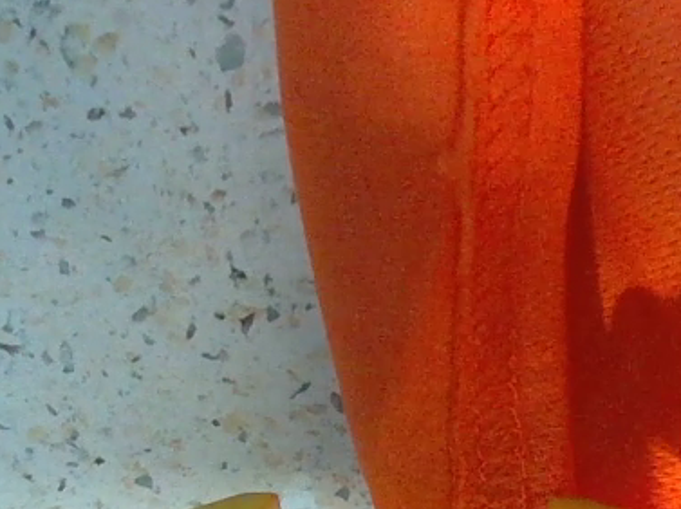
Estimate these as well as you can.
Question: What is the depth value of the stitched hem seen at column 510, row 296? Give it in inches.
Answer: 3.2 in

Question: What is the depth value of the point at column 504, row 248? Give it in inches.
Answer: 3.2 in

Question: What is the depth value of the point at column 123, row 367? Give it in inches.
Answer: 4.4 in

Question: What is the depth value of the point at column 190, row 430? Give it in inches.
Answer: 4.4 in

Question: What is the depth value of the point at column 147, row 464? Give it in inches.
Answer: 4.5 in

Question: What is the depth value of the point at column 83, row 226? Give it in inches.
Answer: 4.4 in

